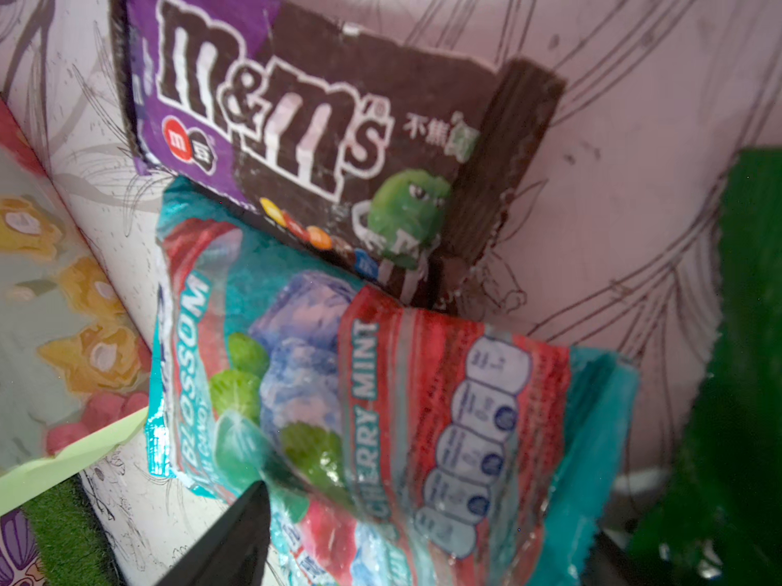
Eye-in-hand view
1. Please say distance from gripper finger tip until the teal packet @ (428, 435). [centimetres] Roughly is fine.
Around 4 cm, I'd say.
